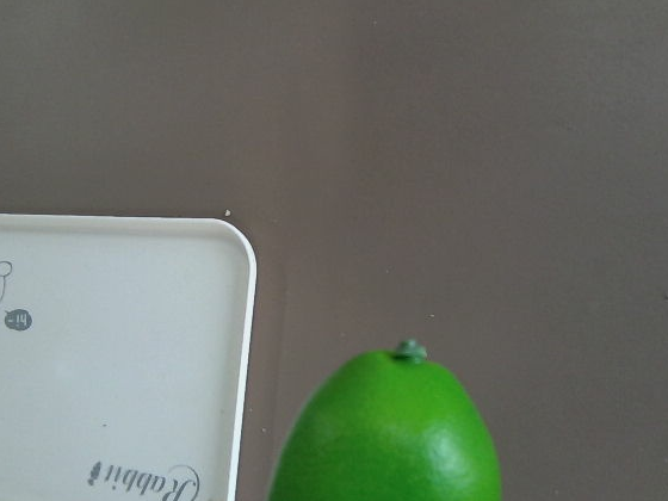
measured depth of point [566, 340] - 290 mm
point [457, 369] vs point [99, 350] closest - Point [457, 369]
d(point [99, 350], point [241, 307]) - 116 mm
